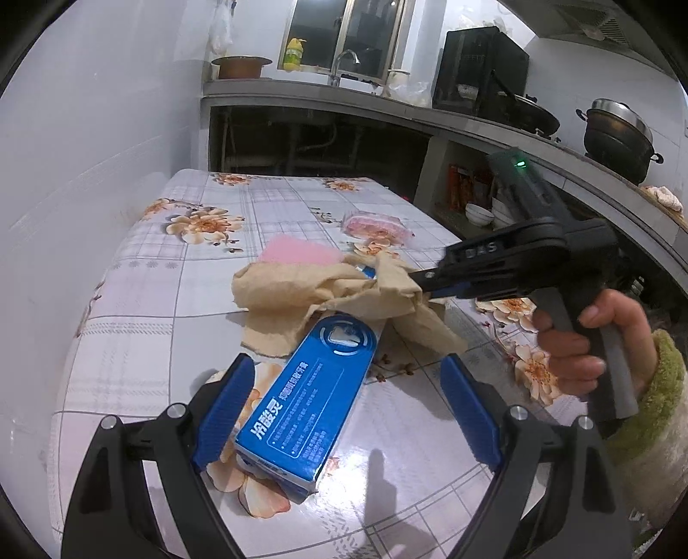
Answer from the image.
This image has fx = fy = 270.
the paper at pixel 300,293 depth (from camera)	0.196 metres
point 237,265 depth (from camera)	0.283 metres
the blue box at pixel 307,401 depth (from camera)	0.134 metres
the table at pixel 141,327 depth (from camera)	0.179 metres
